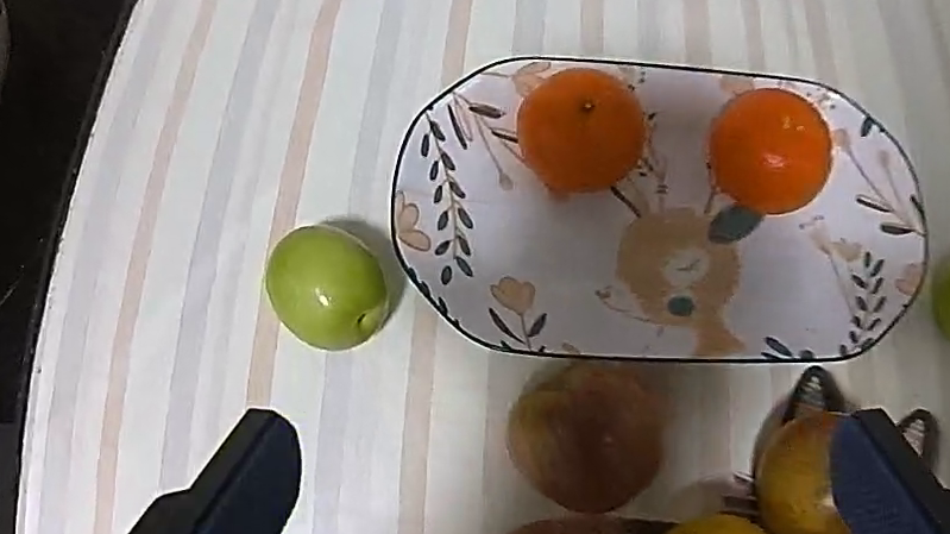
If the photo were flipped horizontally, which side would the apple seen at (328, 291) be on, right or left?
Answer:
Right
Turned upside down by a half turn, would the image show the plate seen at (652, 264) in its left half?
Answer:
Yes
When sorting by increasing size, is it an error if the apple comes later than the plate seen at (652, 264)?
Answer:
Yes
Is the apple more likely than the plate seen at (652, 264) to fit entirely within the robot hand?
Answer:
Yes
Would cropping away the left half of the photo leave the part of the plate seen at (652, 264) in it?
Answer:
Yes
